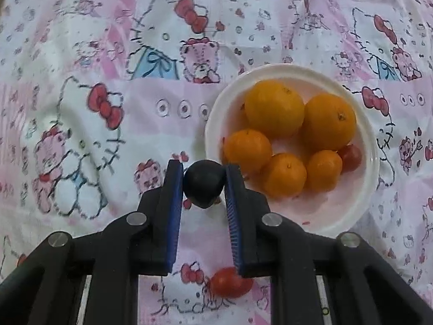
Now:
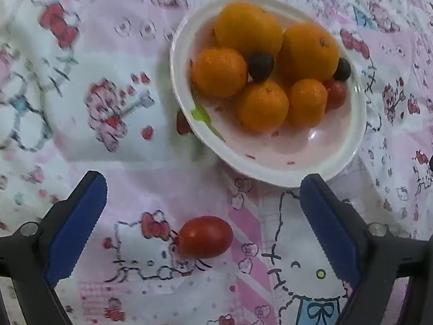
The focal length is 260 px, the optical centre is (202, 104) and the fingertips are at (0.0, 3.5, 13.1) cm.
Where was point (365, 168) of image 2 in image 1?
[374, 222]
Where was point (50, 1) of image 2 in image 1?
[94, 83]
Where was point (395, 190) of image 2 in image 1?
[402, 238]
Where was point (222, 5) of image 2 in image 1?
[251, 80]
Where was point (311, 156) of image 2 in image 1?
[324, 216]
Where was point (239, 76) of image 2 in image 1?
[264, 155]
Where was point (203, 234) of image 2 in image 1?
[229, 280]
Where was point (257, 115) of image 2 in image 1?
[279, 185]
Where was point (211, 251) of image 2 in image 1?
[234, 292]
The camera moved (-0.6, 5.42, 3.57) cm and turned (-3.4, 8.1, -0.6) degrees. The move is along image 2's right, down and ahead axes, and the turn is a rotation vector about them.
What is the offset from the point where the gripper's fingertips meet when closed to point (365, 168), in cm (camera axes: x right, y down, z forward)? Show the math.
In image 1: (374, 222)
Lens distortion: too large to triangulate
Depth ≈ 21.2 cm
Right of the camera ≈ 16.0 cm
Down from the camera ≈ 6.3 cm
Offset = (right, down, depth) - fingertips = (16.0, 6.3, 21.2) - (0.0, 3.5, 13.1) = (16.0, 2.8, 8.1) cm
Between the fingers? no
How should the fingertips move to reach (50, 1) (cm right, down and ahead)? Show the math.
In image 1: (94, 83)
Lens distortion: too large to triangulate
Depth ≈ 19.0 cm
Right of the camera ≈ -13.5 cm
Down from the camera ≈ -9.1 cm
Offset = (right, down, depth) - fingertips = (-13.5, -9.1, 19.0) - (0.0, 3.5, 13.1) = (-13.5, -12.6, 5.9) cm
Between the fingers? no
